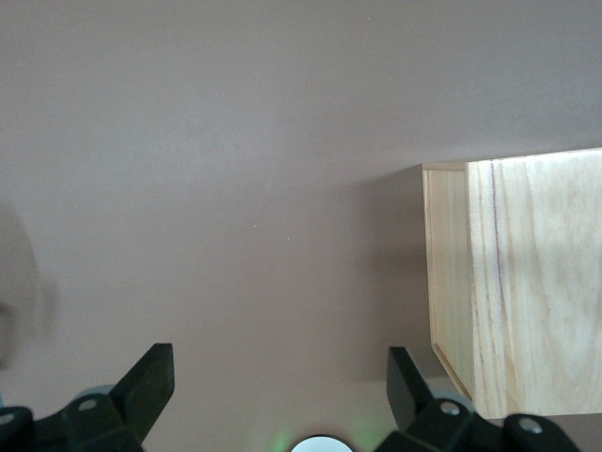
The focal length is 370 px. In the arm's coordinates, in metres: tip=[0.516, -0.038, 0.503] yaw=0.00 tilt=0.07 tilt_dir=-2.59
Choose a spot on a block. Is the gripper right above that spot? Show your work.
Block: pixel (514, 221)
Where the gripper would land: (315, 229)
Offset right in the image ≈ 0.247 m
Offset up in the image ≈ 0.033 m
Image right, in the arm's axes = (cos(yaw), sin(yaw)) = (cos(0.00), sin(0.00)) = (1.000, 0.000)
Image up, in the arm's axes = (-sin(yaw), cos(yaw)) = (0.000, 1.000)
Move = offset right × image right + offset up × image up = 0.247 × (1.000, 0.000) + 0.033 × (0.000, 1.000) = (0.247, 0.033) m
Target = tip + move = (0.516, -0.038) + (0.247, 0.033) = (0.763, -0.005) m
Length of the move = √(0.247² + 0.033²) = 0.249 m
Lined up (within 0.02 m)? 0.249 ≥ 0.02, so no
